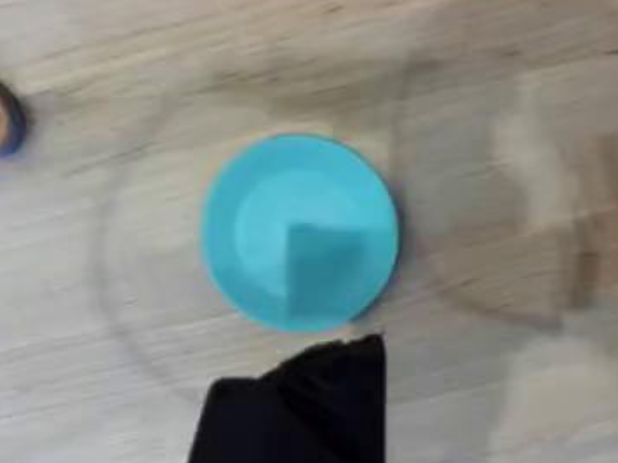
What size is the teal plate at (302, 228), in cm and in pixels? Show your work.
True span: about 11.4 cm
Edges: (300, 134), (300, 329)
Apparent span = 329 - 134 = 195 px
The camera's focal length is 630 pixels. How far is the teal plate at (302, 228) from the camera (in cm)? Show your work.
Depth = focal length * true span / apparent span = 630 * 11.4 / 195 = 36.8 cm
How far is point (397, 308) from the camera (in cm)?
39.3
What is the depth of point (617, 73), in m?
0.374
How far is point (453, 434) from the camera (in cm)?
41.4
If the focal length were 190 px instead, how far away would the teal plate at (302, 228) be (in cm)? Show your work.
Depth = focal length * true span / apparent span = 190 * 11.4 / 195 = 11.1 cm
